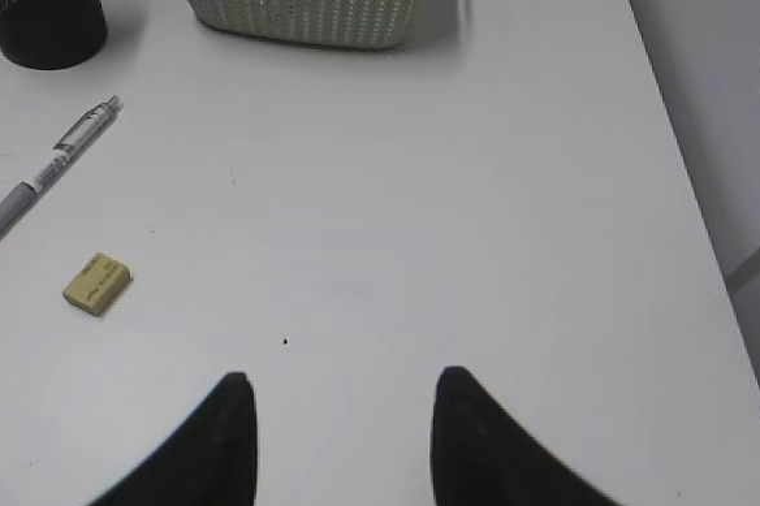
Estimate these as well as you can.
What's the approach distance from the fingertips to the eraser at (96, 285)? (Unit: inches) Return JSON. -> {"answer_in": 8.8}
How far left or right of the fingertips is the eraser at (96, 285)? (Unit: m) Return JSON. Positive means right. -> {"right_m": -0.134}
